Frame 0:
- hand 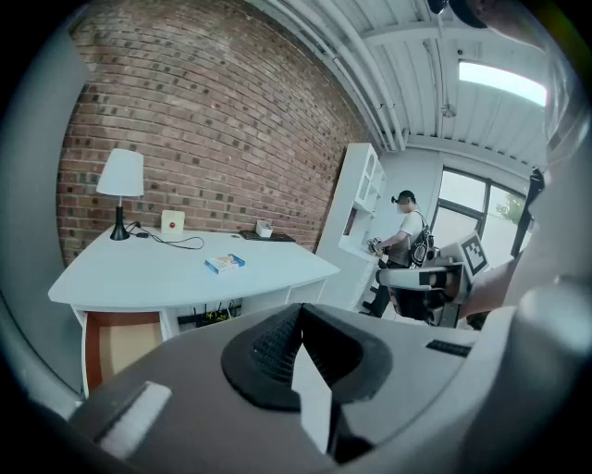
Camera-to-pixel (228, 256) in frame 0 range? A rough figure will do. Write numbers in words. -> fifty-five centimetres
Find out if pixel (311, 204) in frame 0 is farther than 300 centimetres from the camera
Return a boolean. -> false
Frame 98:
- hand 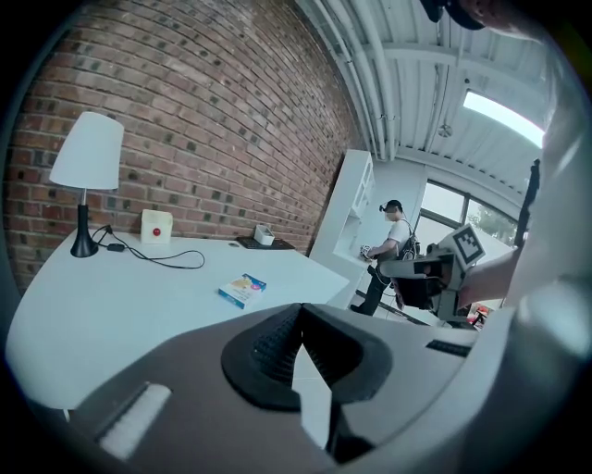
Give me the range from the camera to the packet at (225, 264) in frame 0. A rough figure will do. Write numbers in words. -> forty-nine centimetres
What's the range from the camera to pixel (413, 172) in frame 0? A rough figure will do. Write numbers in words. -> one hundred eighty-two centimetres
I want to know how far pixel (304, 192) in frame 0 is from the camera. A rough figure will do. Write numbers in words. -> one hundred twenty-eight centimetres
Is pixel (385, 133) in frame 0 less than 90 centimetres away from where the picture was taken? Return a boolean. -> false
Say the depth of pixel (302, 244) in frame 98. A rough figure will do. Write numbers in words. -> one hundred fifty-one centimetres
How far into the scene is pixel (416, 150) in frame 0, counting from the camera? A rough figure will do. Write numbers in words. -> one hundred seventy-five centimetres
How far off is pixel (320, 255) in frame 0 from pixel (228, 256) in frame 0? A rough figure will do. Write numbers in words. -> one hundred eighteen centimetres
